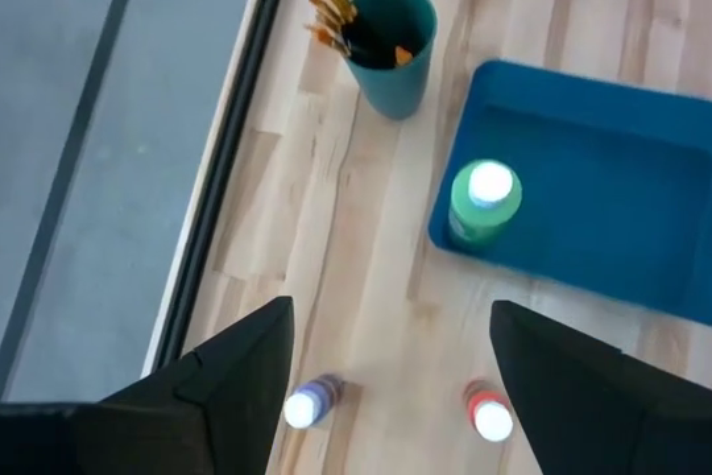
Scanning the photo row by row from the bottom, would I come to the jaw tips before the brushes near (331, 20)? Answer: Yes.
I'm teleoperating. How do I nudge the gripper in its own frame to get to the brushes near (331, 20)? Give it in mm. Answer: Travel 30 millimetres to the left, 107 millimetres up and 295 millimetres forward.
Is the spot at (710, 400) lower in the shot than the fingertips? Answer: Yes.
